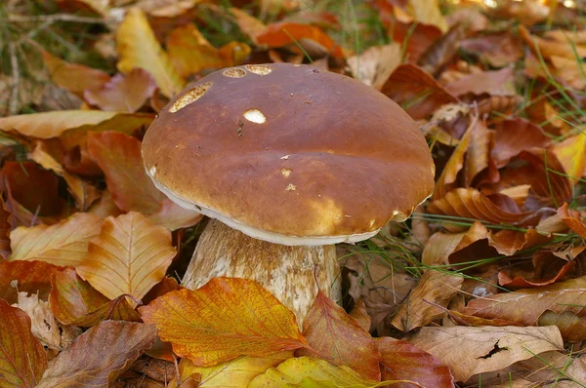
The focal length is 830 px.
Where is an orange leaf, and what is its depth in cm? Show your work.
Pixel: (223, 321)
Opposite edges: (143, 317), (297, 327)
Size in the image = sqrt((297 - 143)^2 + (327 - 317)^2) = 154 px
Real size ≈ 6.9 cm
Depth = focal length * real size / size in the image = 830 * 6.9 / 154 = 37.2 cm
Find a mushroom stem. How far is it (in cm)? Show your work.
Pixel: (266, 266)
Opposite edges: (195, 251), (338, 282)
Size in the image = sqrt((338 - 195)^2 + (282 - 251)^2) = 146 px
Real size ≈ 7.3 cm
Depth = focal length * real size / size in the image = 830 * 7.3 / 146 = 41.5 cm
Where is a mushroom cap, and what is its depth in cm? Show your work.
Pixel: (288, 154)
Opposite edges: (145, 136), (432, 172)
Size in the image = sqrt((432 - 145)^2 + (172 - 136)^2) = 289 px
Real size ≈ 12.9 cm
Depth = focal length * real size / size in the image = 830 * 12.9 / 289 = 37.0 cm
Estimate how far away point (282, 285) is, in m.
0.41
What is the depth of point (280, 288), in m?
0.41
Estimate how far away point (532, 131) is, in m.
0.53
